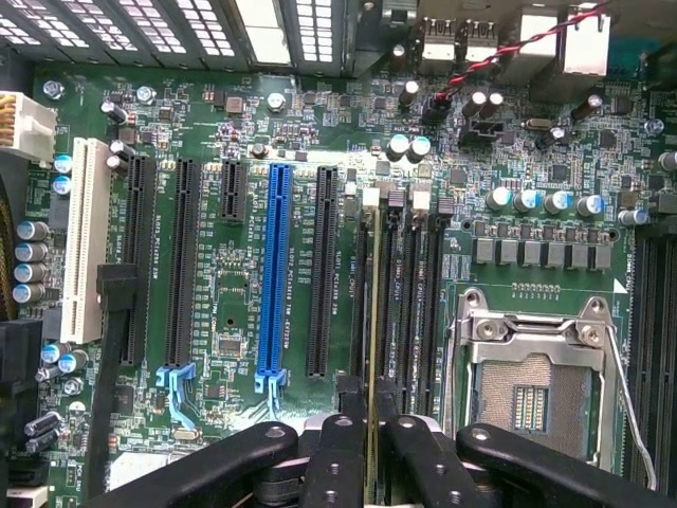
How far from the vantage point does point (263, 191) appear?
18.8 cm

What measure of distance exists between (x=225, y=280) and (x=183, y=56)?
99mm

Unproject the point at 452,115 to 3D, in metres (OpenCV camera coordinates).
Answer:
(0.052, -0.065, 0.189)

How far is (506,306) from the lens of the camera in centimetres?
18.7

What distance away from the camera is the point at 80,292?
0.173 meters

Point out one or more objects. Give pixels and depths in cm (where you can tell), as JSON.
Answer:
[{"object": "ram", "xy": [372, 308]}, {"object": "processor socket", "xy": [530, 392], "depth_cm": 18.5}, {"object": "motherboard", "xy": [240, 301], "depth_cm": 18.7}]

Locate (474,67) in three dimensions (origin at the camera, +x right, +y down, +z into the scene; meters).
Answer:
(0.052, -0.072, 0.156)

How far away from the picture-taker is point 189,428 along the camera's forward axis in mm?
171

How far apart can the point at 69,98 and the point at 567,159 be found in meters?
0.229

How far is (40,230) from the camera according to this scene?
183 millimetres

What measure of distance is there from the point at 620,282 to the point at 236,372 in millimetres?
179

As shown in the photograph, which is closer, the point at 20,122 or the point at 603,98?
the point at 20,122

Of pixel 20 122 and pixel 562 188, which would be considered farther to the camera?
pixel 562 188

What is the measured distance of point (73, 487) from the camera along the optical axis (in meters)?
0.186

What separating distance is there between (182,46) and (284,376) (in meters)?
0.146

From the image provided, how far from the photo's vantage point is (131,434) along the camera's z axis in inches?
7.33

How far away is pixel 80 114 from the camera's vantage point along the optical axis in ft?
0.616
